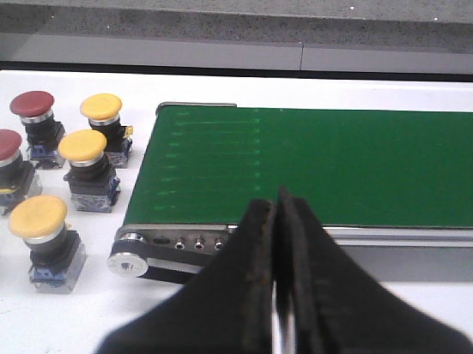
If I push the red button located at [33, 103] from its left side, will it move toward the centre or away from the centre of the photo?
toward the centre
Suppose a robot must pull the yellow button located at [39, 216], not push it, so it lines up with the image centre. Which side of the yellow button located at [39, 216] should the gripper hold, left or right?
right
